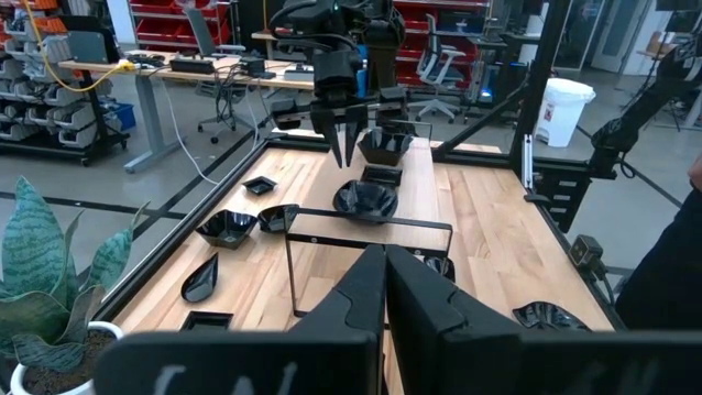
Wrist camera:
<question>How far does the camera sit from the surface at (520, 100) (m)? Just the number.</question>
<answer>0.958</answer>
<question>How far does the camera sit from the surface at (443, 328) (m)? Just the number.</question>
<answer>0.060</answer>
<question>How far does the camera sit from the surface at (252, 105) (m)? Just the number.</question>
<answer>3.586</answer>
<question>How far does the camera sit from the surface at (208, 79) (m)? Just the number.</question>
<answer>2.247</answer>
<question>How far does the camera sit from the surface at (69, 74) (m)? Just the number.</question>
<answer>2.441</answer>
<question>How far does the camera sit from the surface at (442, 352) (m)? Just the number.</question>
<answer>0.060</answer>
